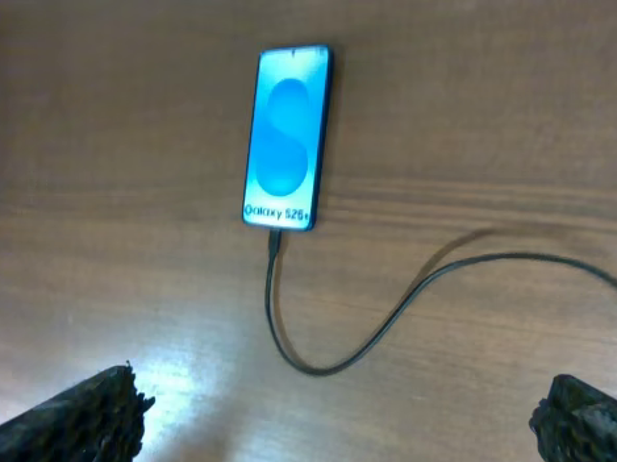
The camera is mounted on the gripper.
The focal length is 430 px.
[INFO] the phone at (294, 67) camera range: 14.7 inches
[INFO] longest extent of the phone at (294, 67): 6.2 inches
